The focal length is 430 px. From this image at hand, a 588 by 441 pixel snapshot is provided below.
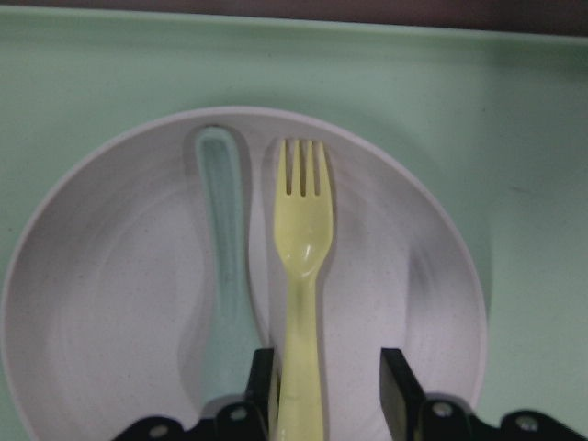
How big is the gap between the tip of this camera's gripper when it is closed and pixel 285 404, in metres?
0.04

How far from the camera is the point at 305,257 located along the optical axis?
18.2 cm

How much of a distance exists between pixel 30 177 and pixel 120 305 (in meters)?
0.07

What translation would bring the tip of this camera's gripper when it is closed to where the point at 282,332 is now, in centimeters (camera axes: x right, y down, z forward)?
(-1.8, -0.5, 4.0)

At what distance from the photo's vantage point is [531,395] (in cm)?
21.0

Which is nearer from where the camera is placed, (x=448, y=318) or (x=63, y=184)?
(x=63, y=184)

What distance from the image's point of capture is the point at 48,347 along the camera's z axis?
187 millimetres

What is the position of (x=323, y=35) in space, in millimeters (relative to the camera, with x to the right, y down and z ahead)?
(12, -78, 179)

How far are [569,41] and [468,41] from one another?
4.2cm

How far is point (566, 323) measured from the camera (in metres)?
0.20

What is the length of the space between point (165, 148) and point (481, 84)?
0.447 feet

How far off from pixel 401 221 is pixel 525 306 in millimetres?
77

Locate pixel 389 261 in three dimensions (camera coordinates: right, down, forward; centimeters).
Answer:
(4.2, 1.8, 19.3)

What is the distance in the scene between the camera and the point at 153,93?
18.3 centimetres

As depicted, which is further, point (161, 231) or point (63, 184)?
point (161, 231)

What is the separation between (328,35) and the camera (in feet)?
0.59

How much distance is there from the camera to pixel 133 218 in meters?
0.19

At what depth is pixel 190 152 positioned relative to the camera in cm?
17.6

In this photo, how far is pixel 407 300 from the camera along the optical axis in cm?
19.8

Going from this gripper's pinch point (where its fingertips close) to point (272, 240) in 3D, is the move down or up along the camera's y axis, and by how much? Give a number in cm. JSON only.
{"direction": "up", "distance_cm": 4.9}

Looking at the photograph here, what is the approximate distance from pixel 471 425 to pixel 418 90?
0.13 meters

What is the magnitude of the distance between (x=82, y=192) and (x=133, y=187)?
20mm

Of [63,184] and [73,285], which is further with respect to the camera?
[73,285]

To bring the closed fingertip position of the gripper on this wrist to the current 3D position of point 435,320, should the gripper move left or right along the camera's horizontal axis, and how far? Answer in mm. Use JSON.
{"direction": "right", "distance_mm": 53}

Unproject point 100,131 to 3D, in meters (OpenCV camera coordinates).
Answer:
(-0.085, -0.039, 0.186)
